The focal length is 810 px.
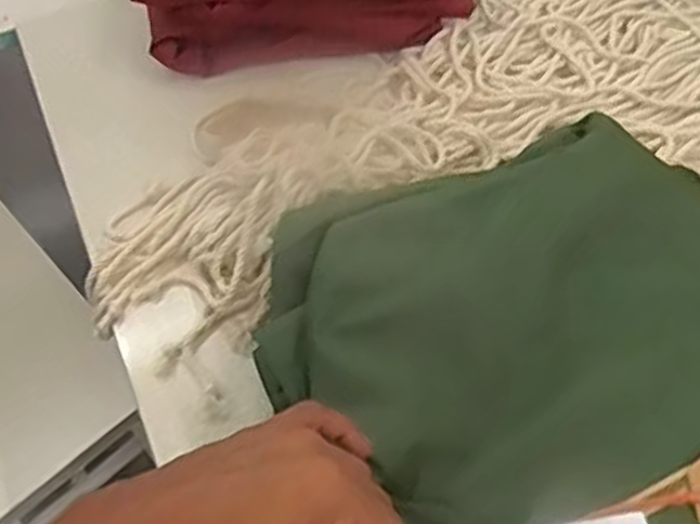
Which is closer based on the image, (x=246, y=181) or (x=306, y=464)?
(x=306, y=464)

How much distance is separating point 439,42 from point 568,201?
36.5 centimetres

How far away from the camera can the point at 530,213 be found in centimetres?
57.6

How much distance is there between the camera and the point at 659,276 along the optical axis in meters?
0.558

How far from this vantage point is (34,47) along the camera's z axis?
3.130 feet

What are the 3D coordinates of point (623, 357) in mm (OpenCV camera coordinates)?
(174, 60, 536)

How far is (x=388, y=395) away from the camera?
535 mm

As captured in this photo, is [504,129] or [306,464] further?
[504,129]

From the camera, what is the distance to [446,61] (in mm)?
867

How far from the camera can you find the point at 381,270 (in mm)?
574

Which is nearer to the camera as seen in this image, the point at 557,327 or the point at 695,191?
the point at 557,327

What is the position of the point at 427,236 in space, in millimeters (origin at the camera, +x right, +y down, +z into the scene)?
(54, -19, 577)

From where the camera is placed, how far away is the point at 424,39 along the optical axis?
2.915ft

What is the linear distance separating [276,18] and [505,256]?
0.435 m

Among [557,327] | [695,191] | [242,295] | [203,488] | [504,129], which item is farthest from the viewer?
[504,129]

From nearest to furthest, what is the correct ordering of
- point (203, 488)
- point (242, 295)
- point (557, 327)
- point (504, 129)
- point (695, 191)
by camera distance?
1. point (203, 488)
2. point (557, 327)
3. point (695, 191)
4. point (242, 295)
5. point (504, 129)

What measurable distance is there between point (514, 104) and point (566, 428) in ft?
1.329

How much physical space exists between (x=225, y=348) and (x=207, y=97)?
0.312 meters

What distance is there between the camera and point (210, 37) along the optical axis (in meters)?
0.858

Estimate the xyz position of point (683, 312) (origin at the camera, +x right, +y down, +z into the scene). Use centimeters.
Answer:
(21.8, 3.1, 54.8)

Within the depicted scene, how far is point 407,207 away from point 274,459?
0.936 ft

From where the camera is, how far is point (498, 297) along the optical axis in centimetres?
55.2

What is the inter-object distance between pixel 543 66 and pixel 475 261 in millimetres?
382
